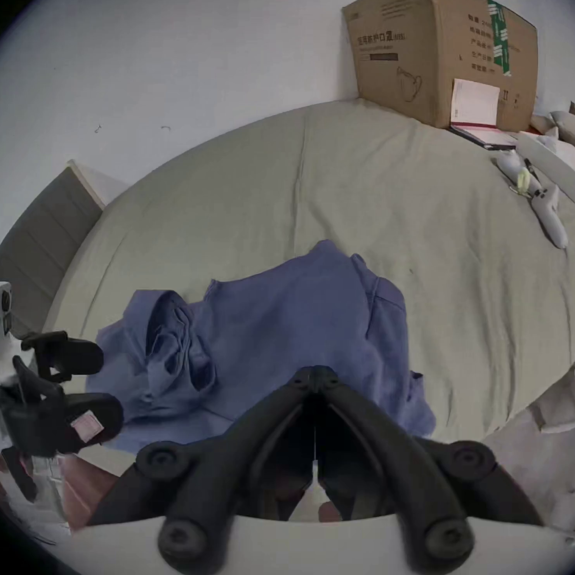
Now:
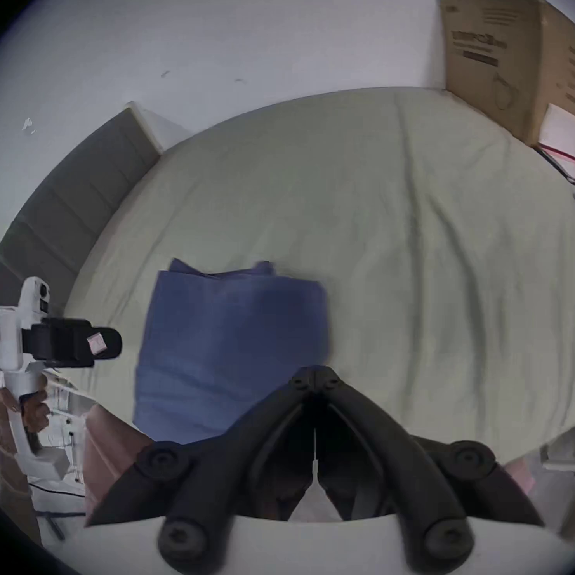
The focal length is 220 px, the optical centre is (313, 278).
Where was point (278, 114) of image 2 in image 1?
[198, 155]
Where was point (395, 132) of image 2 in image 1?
[294, 151]
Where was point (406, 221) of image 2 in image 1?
[285, 234]
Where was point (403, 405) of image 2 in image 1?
hidden
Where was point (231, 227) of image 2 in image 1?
[146, 272]
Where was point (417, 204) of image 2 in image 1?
[298, 215]
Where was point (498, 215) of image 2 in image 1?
[389, 201]
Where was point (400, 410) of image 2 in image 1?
hidden
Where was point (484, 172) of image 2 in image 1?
[379, 164]
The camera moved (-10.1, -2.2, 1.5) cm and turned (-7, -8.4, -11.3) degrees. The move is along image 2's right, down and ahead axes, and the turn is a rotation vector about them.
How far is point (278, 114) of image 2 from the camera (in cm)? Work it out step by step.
Same point in image 1: (198, 155)
Lens distortion: too large to triangulate
Depth by eye ≈ 65.4 cm
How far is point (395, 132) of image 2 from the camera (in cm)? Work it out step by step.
Same point in image 1: (294, 151)
Lens distortion: too large to triangulate
Depth by eye ≈ 40.6 cm
